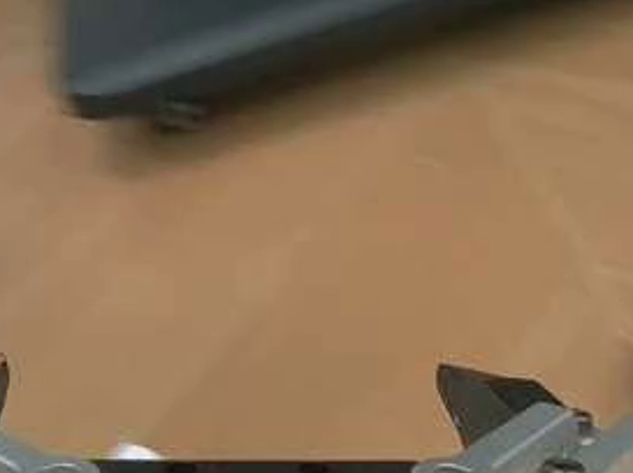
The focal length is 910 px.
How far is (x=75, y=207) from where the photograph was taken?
583 mm

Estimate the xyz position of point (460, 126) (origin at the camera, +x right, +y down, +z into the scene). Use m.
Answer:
(0.085, -0.067, 0.561)

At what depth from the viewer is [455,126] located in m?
0.562

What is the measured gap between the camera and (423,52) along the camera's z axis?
24.62 inches

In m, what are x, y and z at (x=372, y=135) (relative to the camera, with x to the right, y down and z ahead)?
(0.033, -0.063, 0.572)

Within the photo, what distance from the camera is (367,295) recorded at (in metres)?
0.478

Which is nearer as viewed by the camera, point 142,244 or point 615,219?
point 615,219

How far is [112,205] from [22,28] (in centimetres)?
31.0

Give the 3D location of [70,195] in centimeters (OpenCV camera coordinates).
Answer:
(-16.5, -2.7, 59.4)

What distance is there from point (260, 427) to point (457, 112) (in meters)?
0.244

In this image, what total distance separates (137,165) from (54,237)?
77 millimetres

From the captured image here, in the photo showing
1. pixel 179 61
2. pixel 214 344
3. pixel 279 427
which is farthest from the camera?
pixel 179 61

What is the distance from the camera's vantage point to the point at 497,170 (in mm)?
525

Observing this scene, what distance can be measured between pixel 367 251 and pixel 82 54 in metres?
0.216

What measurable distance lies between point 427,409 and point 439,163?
17.0 centimetres

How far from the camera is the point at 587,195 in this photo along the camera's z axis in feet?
1.632

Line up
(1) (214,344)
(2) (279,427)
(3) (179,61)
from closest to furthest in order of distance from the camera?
(2) (279,427), (1) (214,344), (3) (179,61)

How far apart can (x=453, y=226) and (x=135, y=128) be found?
0.820 feet

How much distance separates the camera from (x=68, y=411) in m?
0.458

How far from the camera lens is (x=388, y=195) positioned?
1.736 feet

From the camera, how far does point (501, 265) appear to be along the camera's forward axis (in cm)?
47.5

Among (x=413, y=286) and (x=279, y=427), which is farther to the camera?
(x=413, y=286)

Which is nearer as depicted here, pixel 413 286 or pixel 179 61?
pixel 413 286
